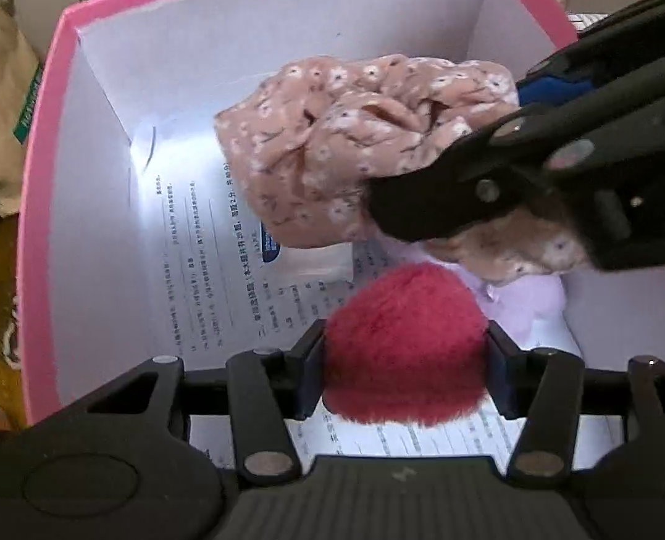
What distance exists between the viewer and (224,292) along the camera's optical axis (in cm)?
21.5

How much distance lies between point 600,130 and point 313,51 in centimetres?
17.9

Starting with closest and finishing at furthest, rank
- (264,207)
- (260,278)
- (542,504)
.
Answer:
(542,504)
(264,207)
(260,278)

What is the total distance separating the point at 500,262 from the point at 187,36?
0.538ft

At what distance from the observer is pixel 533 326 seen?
7.87 inches

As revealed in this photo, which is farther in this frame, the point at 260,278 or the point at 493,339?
the point at 260,278

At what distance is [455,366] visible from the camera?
126 millimetres

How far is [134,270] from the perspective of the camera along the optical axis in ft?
0.662

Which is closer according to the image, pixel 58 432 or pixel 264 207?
pixel 58 432

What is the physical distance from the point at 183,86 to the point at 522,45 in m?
0.161

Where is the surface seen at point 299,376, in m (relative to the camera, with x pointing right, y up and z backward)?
(-0.008, -0.025, -0.108)

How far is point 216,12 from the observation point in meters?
0.170

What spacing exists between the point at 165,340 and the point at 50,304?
3.59 inches

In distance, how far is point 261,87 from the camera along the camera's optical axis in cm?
12.2

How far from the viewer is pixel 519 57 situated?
178 millimetres

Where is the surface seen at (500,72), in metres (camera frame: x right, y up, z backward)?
(0.041, 0.049, -0.102)

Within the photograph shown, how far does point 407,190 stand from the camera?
96mm

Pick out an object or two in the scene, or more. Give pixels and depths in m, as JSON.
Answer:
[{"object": "magenta pom-pom", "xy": [406, 342], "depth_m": 0.128}, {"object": "dusty-pink floral scrunchie", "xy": [354, 139], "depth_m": 0.098}, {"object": "pink box", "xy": [42, 188], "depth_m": 0.125}]
